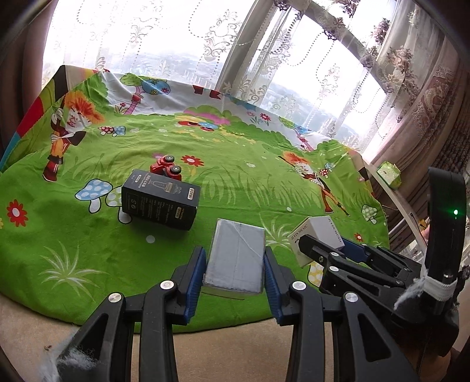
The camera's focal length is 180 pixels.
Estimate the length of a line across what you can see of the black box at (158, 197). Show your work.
True span ≈ 5.1 cm
Opposite edges: (152, 221), (165, 176)
Span in the image = sqrt((165 - 152)^2 + (221 - 176)^2) = 47 px
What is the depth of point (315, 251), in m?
0.144
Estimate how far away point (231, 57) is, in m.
0.473
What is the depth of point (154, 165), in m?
0.225
